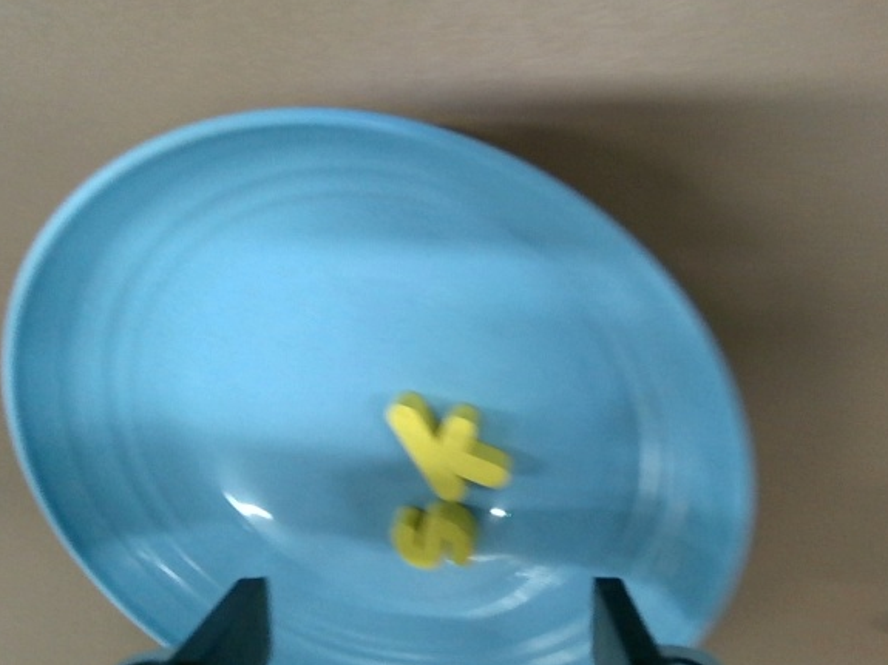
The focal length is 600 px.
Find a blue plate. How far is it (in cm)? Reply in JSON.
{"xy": [156, 303], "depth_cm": 16.1}
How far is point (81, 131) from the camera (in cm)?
15.3
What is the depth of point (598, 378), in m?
0.152
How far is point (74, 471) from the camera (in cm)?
17.7
